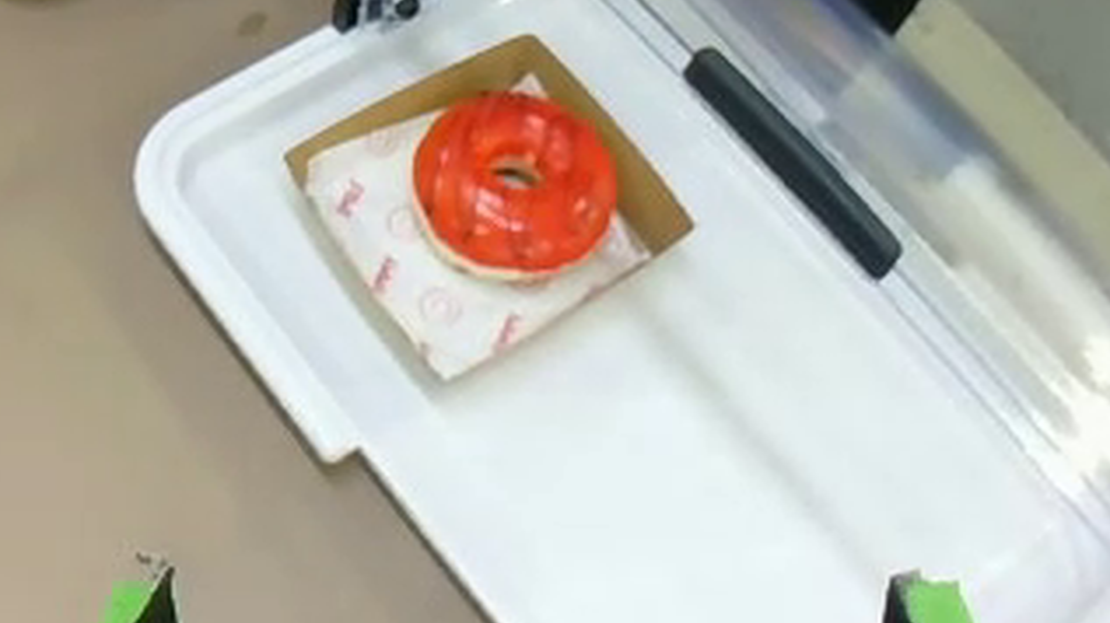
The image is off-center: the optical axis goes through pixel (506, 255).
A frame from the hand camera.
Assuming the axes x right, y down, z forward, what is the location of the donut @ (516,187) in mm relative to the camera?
4, -32, 564
